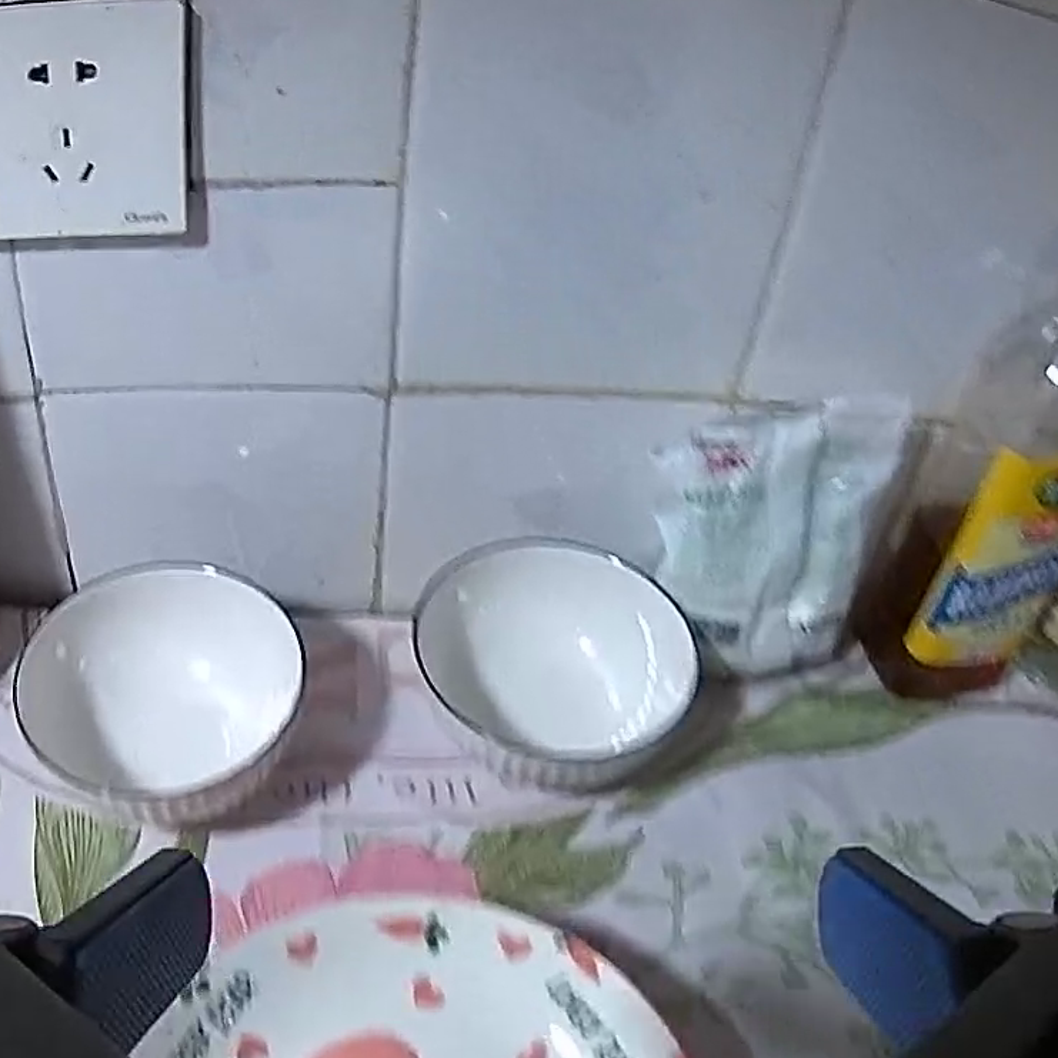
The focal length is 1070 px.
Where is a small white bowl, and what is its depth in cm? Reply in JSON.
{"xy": [551, 651], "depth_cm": 48.3}
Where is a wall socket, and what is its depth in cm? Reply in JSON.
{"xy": [76, 90], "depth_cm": 31.3}
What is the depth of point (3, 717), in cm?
44.2
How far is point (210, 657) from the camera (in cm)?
44.4
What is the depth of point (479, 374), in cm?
43.1
